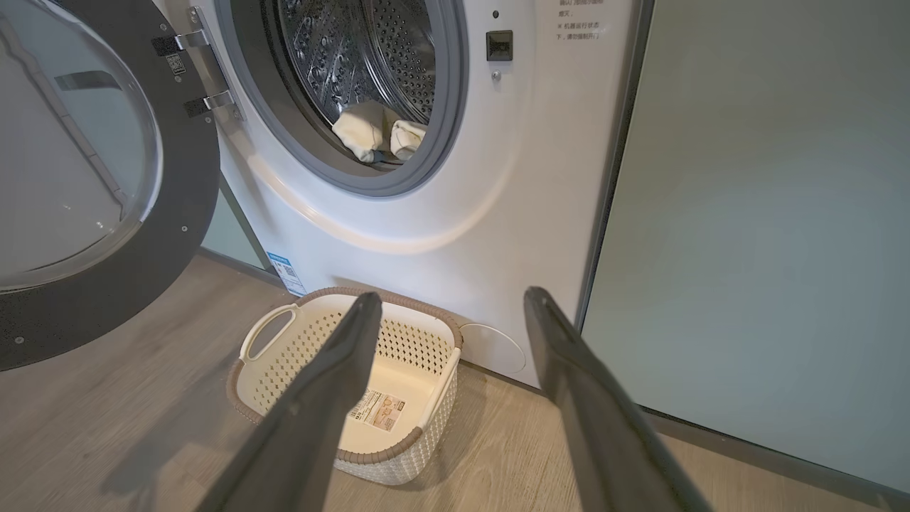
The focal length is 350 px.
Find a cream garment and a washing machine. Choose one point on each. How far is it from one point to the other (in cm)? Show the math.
Cream garment: at (361, 126), depth: about 51.1 cm
Washing machine: at (178, 91), depth: about 43.9 cm
Difference in the image plane: about 22.3 cm
Depth difference = 51.1 - 43.9 = 7.2 cm
Distance = sqrt(difference in the image plane^2 + depth difference^2) = sqrt(22.3^2 + 7.2^2) = 23.4 cm
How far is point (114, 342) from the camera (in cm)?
78.5
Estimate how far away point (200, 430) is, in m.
0.593
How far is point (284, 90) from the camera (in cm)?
49.2
